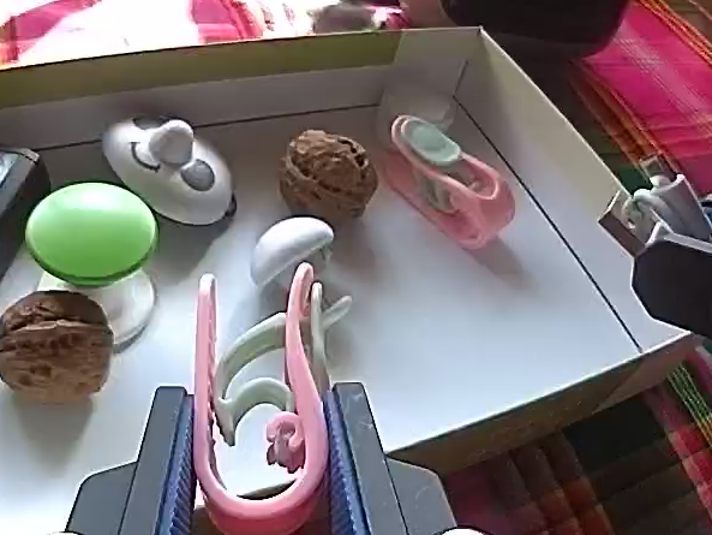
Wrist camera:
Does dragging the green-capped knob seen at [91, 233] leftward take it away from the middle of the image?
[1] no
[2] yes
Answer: 2
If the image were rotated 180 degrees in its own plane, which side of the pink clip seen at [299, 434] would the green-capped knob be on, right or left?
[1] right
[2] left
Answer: 1
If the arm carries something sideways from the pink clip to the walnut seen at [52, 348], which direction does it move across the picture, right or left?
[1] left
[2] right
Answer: 1
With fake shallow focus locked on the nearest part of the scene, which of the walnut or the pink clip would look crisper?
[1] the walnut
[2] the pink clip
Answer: 2
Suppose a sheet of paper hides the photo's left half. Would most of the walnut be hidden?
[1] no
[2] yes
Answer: 2
